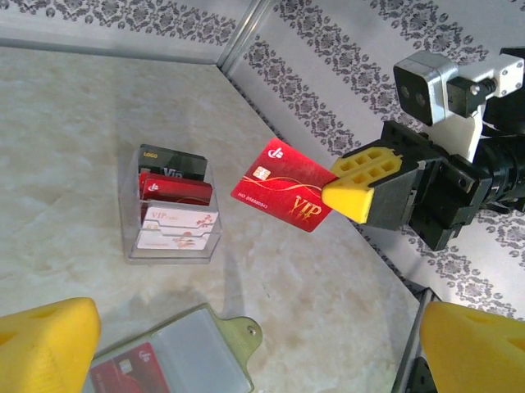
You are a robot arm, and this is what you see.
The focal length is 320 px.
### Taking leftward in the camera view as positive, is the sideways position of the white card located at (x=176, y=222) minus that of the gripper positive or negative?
positive

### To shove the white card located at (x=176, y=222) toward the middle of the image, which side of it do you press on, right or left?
left

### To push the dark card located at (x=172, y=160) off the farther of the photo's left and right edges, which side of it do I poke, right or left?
left

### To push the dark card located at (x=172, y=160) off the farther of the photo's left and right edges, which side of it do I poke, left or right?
left

